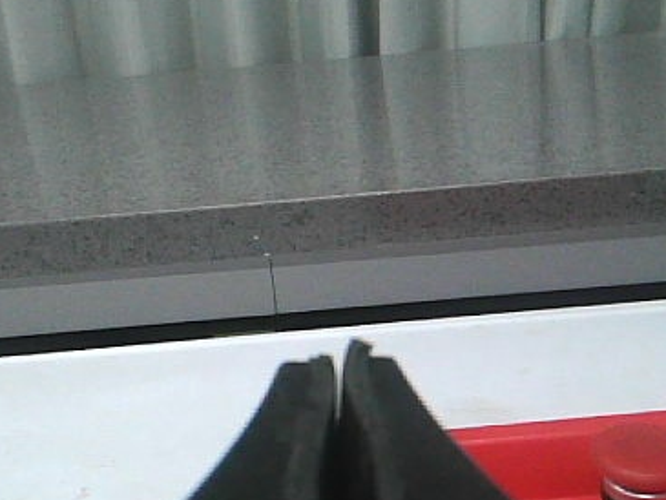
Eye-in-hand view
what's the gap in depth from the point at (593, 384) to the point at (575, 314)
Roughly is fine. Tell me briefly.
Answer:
Just about 8 cm.
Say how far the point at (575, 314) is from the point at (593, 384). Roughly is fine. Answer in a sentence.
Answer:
The distance is about 9 cm.
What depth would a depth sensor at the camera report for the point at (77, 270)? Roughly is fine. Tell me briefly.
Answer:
About 62 cm from the camera.
